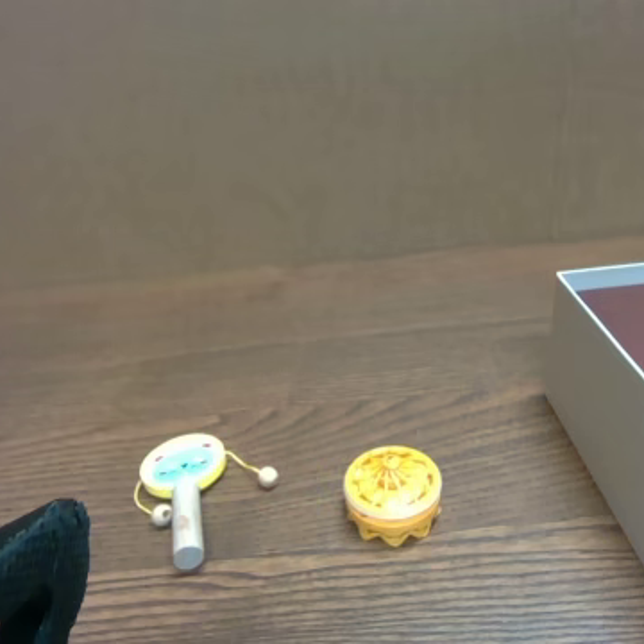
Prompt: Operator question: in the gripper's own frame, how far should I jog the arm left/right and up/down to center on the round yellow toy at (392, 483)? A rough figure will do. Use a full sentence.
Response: The alignment correction needed for the round yellow toy at (392, 483) in the gripper frame is 1 centimetre right and 14 centimetres down.

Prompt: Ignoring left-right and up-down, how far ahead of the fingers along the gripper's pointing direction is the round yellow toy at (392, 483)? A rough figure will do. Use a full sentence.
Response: The round yellow toy at (392, 483) lies ahead of the gripper tips, along the gripper axis, by 17 centimetres.

